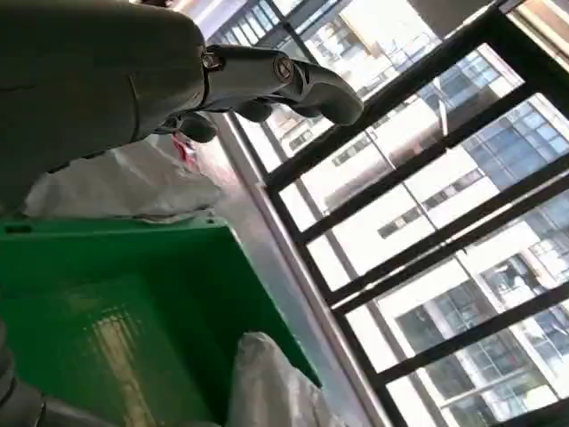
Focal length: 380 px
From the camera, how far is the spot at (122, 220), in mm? 418mm
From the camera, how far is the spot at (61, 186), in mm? 370mm
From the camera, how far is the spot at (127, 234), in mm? 412mm
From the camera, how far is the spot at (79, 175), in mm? 390mm
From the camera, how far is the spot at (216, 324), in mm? 557mm
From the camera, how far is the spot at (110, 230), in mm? 387mm
